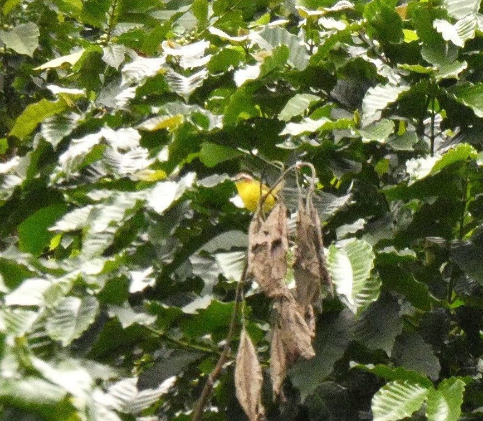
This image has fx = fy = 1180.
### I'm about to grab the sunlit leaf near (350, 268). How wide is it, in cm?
It's about 6.5 centimeters across.

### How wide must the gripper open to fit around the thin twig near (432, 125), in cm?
Just about 0.5 centimeters.

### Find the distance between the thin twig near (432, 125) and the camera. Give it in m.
About 2.058 meters from the camera.

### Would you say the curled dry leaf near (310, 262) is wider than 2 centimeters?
yes

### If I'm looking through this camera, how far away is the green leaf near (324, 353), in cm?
About 183.5 centimeters from the camera.

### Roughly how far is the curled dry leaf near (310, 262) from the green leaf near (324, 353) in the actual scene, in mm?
It's about 228 millimeters.

